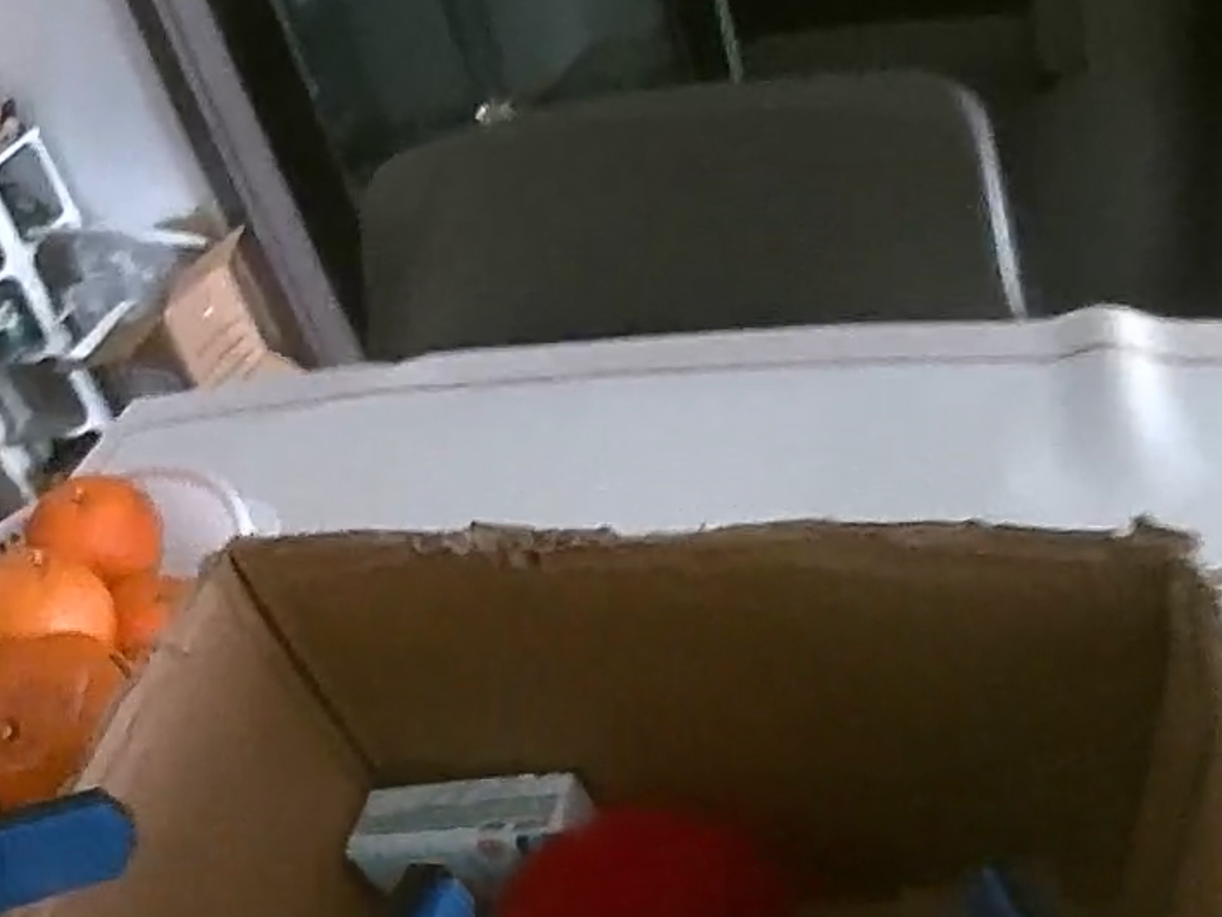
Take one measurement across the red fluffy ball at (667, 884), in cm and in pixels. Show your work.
True size: about 7.8 cm
Endpoints: (498, 897), (801, 875)
Apparent size = sqrt((801 - 498)^2 + (897 - 875)^2) = 304 px
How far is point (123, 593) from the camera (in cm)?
40.2
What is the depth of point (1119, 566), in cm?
19.3
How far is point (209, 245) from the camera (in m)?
1.497
